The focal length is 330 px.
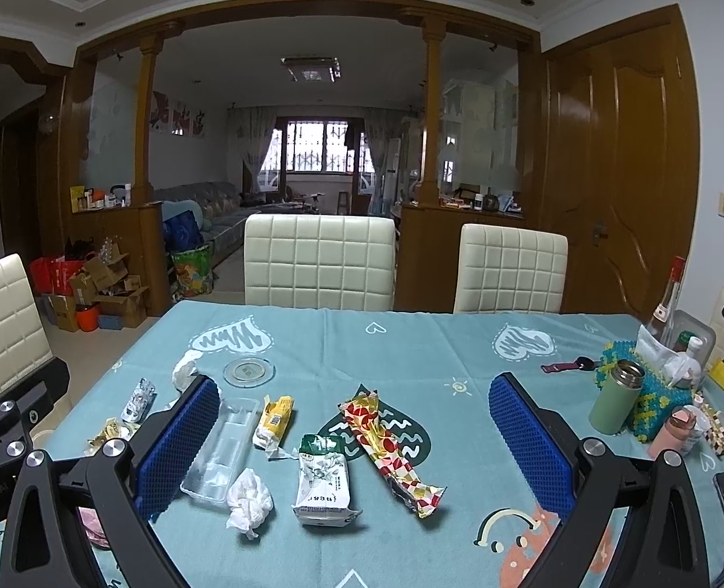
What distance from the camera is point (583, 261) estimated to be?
1538mm

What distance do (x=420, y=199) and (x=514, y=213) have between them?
0.699 metres

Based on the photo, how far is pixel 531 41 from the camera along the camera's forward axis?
1.624 metres

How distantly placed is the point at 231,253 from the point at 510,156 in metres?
3.167

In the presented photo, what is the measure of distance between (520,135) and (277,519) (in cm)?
260.8

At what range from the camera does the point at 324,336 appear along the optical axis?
639 millimetres

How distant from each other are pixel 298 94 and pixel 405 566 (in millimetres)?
5541

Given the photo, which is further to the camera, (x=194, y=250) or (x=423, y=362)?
(x=194, y=250)

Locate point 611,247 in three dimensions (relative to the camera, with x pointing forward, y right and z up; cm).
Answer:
(130.4, 126.8, 22.9)

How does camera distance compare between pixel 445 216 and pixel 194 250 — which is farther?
pixel 194 250

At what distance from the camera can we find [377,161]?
4.991 m

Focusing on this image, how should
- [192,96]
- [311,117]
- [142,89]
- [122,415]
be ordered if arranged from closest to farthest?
1. [122,415]
2. [142,89]
3. [192,96]
4. [311,117]

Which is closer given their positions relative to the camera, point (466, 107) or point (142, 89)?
point (142, 89)

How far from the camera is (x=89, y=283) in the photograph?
69.36 inches

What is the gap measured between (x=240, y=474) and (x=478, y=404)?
35.3cm

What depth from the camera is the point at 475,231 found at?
34.17 inches

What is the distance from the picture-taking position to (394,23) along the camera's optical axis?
2169mm

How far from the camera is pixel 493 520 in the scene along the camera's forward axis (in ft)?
0.890

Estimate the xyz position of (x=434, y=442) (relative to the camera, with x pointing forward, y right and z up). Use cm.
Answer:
(39.0, 9.4, -19.4)

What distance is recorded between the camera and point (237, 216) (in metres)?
4.230

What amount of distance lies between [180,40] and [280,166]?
285.8 centimetres

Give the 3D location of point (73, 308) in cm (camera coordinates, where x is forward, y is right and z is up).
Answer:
(175.2, -216.0, -12.2)

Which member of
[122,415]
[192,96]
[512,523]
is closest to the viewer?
[512,523]
